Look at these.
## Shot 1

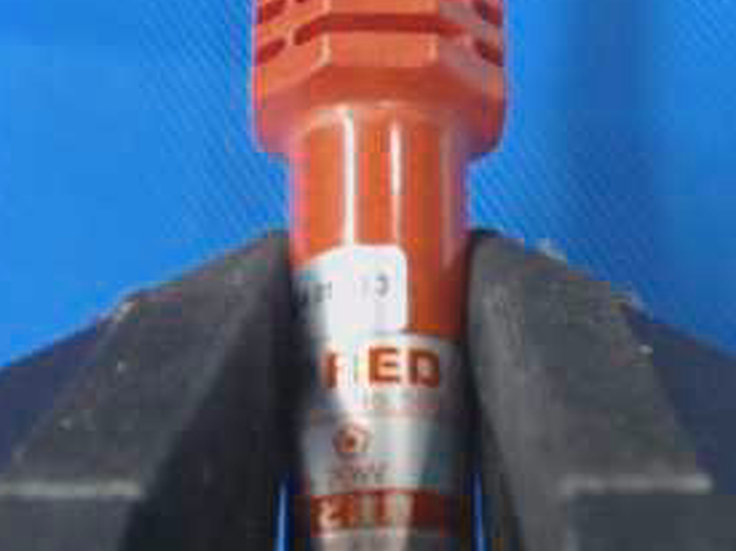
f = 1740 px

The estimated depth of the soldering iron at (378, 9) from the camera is 5.9 inches.
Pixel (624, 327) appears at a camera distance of 4.6 inches.
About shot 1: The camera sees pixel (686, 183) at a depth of 8.1 inches.
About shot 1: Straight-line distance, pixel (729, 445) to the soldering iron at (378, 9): 2.7 inches.
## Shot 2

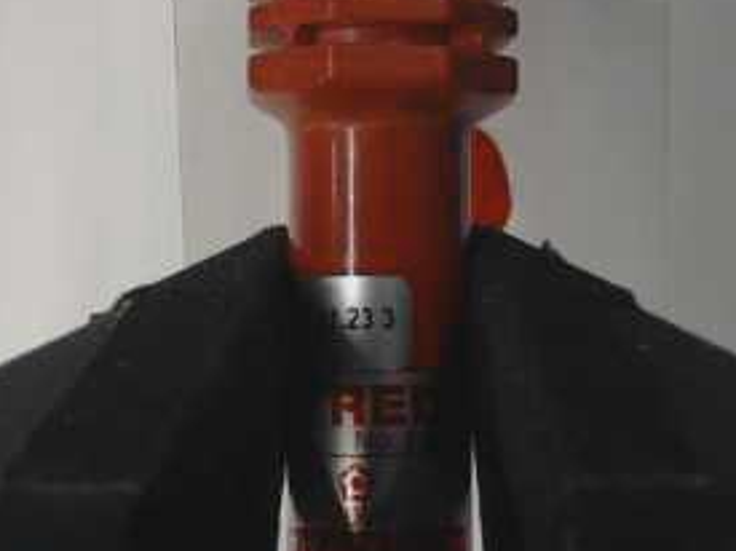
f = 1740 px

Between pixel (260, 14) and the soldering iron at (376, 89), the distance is 0.6 inches.
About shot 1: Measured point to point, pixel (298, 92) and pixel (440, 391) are 1.1 inches apart.
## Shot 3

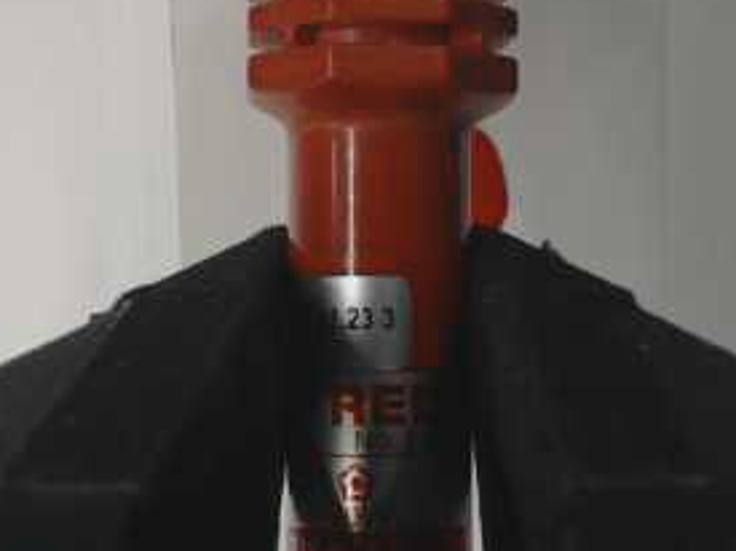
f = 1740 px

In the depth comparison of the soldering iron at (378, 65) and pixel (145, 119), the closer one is the soldering iron at (378, 65).
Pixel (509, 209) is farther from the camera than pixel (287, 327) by 1.8 inches.
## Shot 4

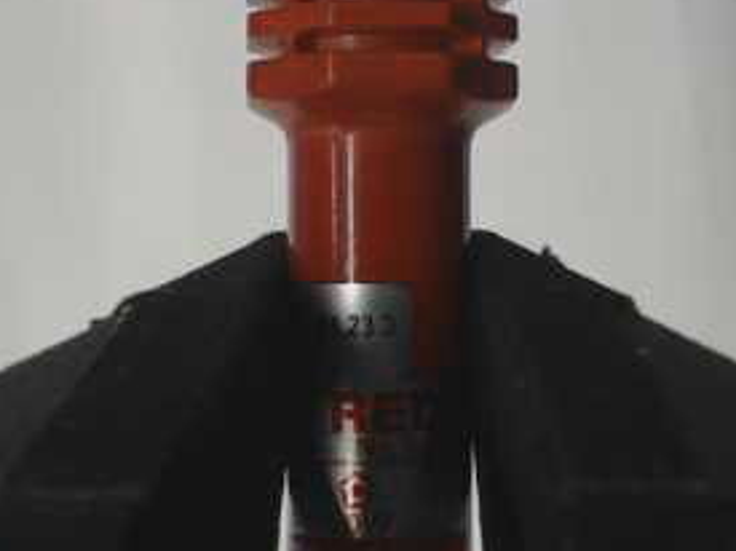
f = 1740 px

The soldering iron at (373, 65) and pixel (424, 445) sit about 1.3 inches from each other.
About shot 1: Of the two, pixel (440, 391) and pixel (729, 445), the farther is pixel (440, 391).
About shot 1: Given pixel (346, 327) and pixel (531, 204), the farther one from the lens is pixel (531, 204).
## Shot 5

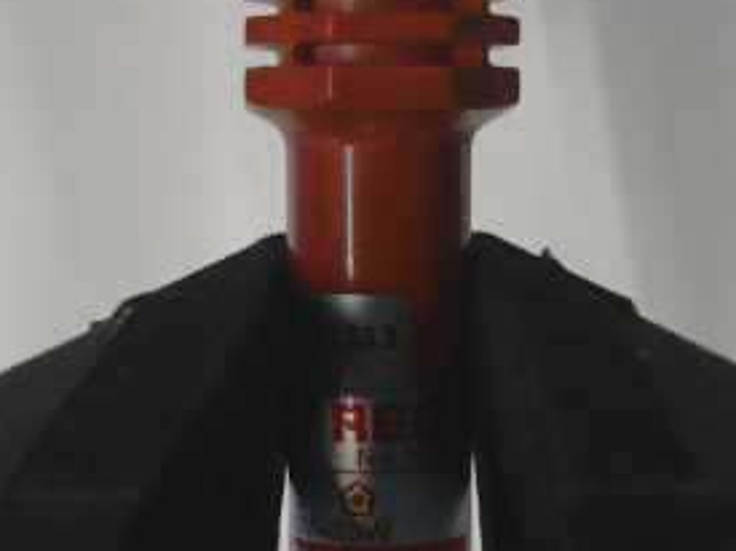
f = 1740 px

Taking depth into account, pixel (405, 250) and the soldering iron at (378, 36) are 0.7 inches apart.
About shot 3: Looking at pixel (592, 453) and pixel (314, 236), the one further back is pixel (314, 236).
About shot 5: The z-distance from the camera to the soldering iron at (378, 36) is 5.7 inches.
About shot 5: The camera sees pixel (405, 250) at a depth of 5.9 inches.
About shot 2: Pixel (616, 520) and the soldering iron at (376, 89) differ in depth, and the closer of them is pixel (616, 520).
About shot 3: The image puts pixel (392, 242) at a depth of 5.9 inches.
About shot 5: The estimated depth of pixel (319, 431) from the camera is 5.9 inches.
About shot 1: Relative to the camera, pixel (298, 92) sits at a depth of 6.0 inches.
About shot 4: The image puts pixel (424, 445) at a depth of 5.9 inches.
